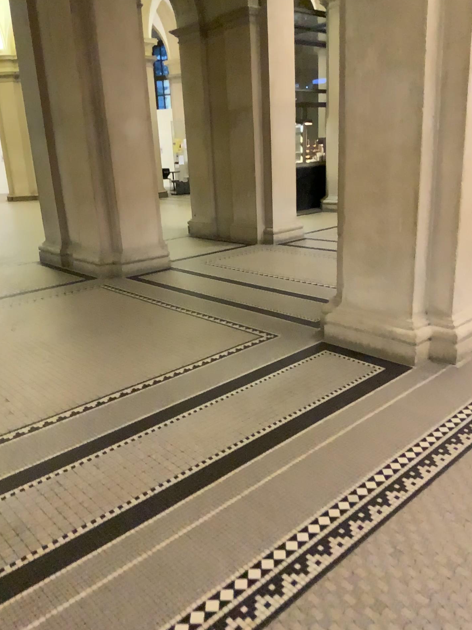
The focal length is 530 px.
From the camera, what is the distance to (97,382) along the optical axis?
3.38 m

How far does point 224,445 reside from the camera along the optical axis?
259 centimetres

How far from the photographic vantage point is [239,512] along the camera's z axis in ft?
6.90

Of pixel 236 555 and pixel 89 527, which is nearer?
pixel 236 555

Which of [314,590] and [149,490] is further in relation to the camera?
[149,490]

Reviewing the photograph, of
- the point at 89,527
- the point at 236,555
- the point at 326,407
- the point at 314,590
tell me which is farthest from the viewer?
the point at 326,407

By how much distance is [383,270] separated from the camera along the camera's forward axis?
11.5 feet

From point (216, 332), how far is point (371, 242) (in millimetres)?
1374

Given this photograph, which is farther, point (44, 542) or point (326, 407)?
point (326, 407)

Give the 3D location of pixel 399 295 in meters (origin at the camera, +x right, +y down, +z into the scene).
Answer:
(1.07, -0.13, 3.47)

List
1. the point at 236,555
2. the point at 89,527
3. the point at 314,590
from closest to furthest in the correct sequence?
the point at 314,590 < the point at 236,555 < the point at 89,527

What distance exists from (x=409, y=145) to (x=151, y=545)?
2590 millimetres

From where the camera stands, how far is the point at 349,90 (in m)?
3.34

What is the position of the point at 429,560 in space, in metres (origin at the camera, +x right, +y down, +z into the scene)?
(0.66, 0.84, 1.82)

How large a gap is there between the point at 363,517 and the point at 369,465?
35cm

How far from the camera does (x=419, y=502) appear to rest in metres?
2.12

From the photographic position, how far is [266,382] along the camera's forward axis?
327cm

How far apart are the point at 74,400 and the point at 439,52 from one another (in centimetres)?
292

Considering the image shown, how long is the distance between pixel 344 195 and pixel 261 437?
1803 mm

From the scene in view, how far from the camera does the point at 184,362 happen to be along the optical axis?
11.9 feet

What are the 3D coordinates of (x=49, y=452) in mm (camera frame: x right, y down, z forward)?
(-914, 675, 2600)

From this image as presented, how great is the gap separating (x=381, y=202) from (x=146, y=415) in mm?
1973

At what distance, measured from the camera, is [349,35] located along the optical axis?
3.27m
